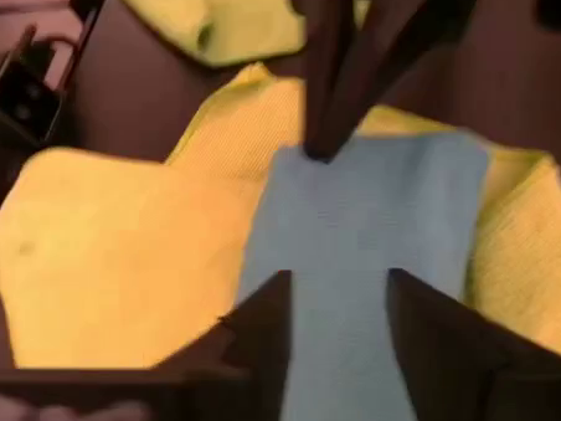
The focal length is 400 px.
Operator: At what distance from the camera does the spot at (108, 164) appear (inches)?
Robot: 9.5 inches
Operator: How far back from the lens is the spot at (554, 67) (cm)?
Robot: 22.8 centimeters
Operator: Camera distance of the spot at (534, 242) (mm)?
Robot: 165 millimeters
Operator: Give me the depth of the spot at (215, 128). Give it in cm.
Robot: 25.0 centimeters
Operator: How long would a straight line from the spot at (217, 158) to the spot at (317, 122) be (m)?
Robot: 0.115 meters
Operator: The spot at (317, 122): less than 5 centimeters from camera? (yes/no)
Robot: no
